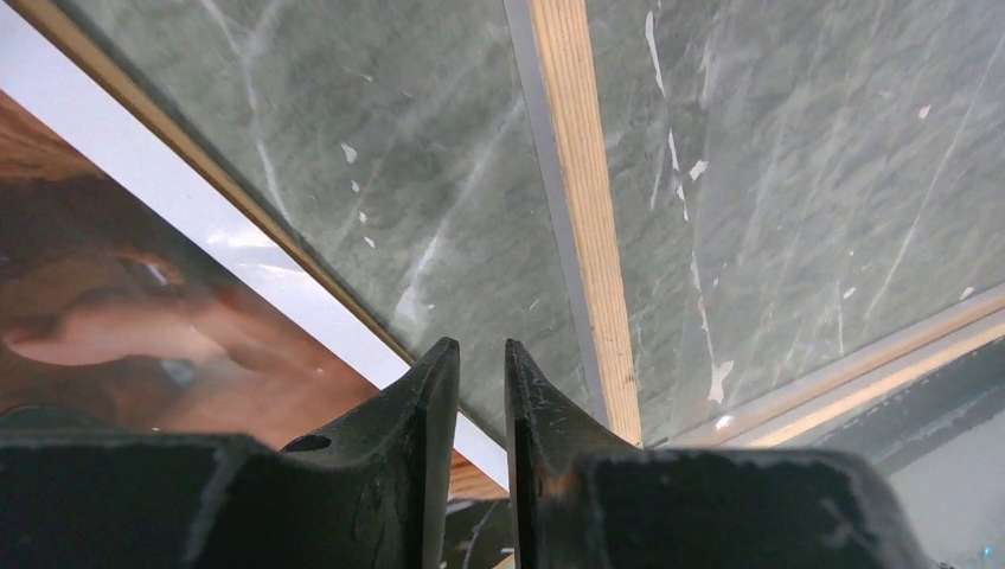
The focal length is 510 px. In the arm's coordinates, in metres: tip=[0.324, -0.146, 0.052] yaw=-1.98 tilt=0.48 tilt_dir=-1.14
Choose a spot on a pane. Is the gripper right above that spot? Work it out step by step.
Pane: pixel (350, 100)
Spot straight below the gripper: (445, 276)
Error right in the picture: about -0.025 m
Error up in the picture: about 0.063 m
Picture right, in the arm's axes = (cos(yaw), sin(yaw)) = (cos(-1.98), sin(-1.98)) = (-0.398, -0.917)
Picture up, in the arm's axes = (-sin(yaw), cos(yaw)) = (0.917, -0.398)
Move = error right * picture right + error up * picture up = -0.025 * (-0.398, -0.917) + 0.063 * (0.917, -0.398) = (0.068, -0.002) m
Target = tip + move = (0.324, -0.146) + (0.068, -0.002) = (0.392, -0.148) m
Length of the move = sqrt(0.068^2 + (-0.002)^2) = 0.068 m
Lined up (within 0.02 m)? 0.068 >= 0.02, so no
